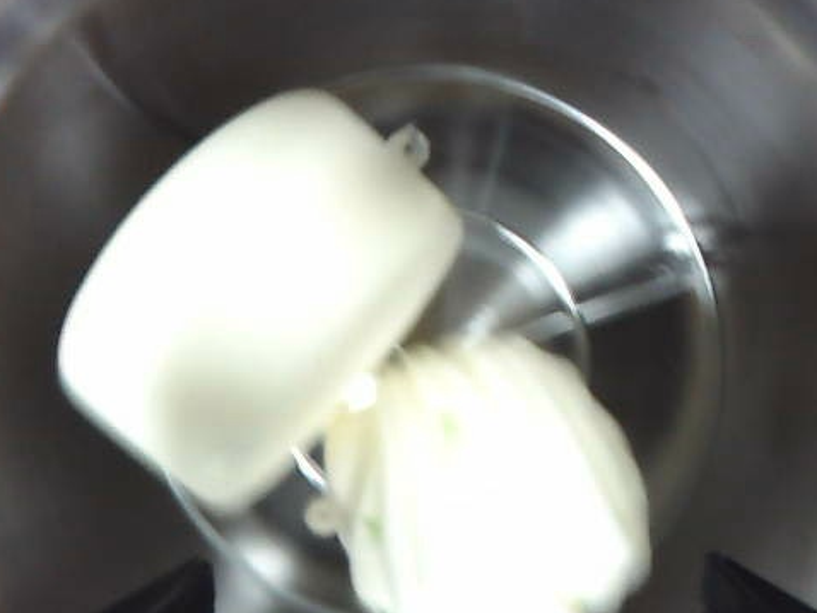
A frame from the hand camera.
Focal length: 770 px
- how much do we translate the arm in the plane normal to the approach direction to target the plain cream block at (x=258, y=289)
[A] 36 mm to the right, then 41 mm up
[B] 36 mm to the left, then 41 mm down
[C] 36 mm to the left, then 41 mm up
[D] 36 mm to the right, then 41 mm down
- [C]
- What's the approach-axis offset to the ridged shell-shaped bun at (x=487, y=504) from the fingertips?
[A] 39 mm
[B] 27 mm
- [B]
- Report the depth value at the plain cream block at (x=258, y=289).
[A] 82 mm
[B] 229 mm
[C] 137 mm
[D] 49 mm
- [C]
